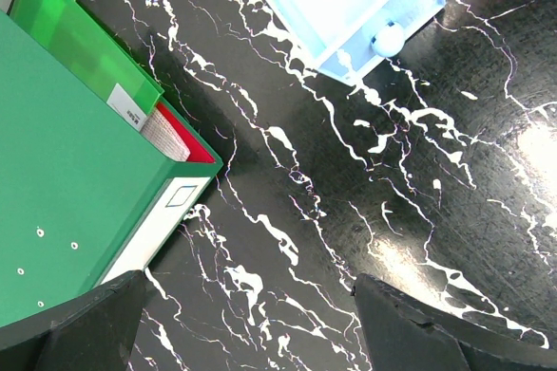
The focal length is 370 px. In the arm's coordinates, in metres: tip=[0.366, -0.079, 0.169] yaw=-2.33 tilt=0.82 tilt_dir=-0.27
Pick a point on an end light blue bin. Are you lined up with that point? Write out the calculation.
End light blue bin: pixel (316, 32)
Spot straight below the gripper: (341, 227)
Offset right in the picture ~ -0.022 m
Offset up in the picture ~ 0.143 m
Picture right, in the arm's axes = (cos(yaw), sin(yaw)) = (cos(-2.33), sin(-2.33)) = (-0.688, -0.725)
Picture up, in the arm's axes = (-sin(yaw), cos(yaw)) = (0.725, -0.688)
Move = offset right * picture right + offset up * picture up = -0.022 * (-0.688, -0.725) + 0.143 * (0.725, -0.688) = (0.119, -0.082) m
Target = tip + move = (0.366, -0.079) + (0.119, -0.082) = (0.485, -0.161) m
Length of the move = sqrt(0.119**2 + (-0.082)**2) = 0.145 m
Lined up (within 0.02 m)? 0.145 >= 0.02, so no
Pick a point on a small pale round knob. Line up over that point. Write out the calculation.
Small pale round knob: pixel (389, 42)
Spot straight below the gripper: (341, 227)
Offset right in the picture ~ 0.033 m
Offset up in the picture ~ 0.118 m
Picture right, in the arm's axes = (cos(yaw), sin(yaw)) = (cos(-2.33), sin(-2.33)) = (-0.688, -0.725)
Picture up, in the arm's axes = (-sin(yaw), cos(yaw)) = (0.725, -0.688)
Move = offset right * picture right + offset up * picture up = 0.033 * (-0.688, -0.725) + 0.118 * (0.725, -0.688) = (0.063, -0.105) m
Target = tip + move = (0.366, -0.079) + (0.063, -0.105) = (0.429, -0.184) m
Length of the move = sqrt(0.063**2 + (-0.105)**2) = 0.122 m
Lined up to begin with (within 0.02 m)? 0.122 >= 0.02, so no
